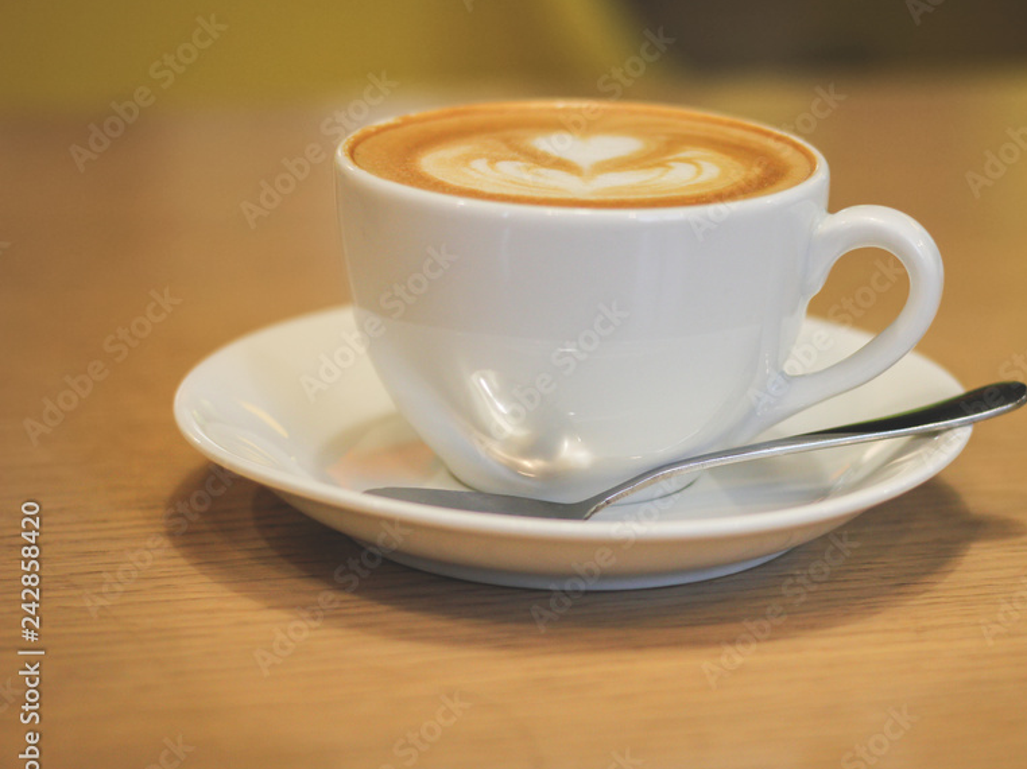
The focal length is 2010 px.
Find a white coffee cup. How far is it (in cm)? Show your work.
Location: (605, 319)
Opposite edges: (368, 330), (934, 309)
Apparent size = √((934 − 368)² + (330 − 309)²) = 566 px
Real size ≈ 10.6 cm
Distance from the camera = focal length × real size ÷ apparent size = 2010 × 10.6 ÷ 566 = 37.6 cm
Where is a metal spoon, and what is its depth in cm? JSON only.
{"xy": [807, 442], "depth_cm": 39.1}
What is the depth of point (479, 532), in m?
0.340
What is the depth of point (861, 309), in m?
0.540
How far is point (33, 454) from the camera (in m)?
0.411
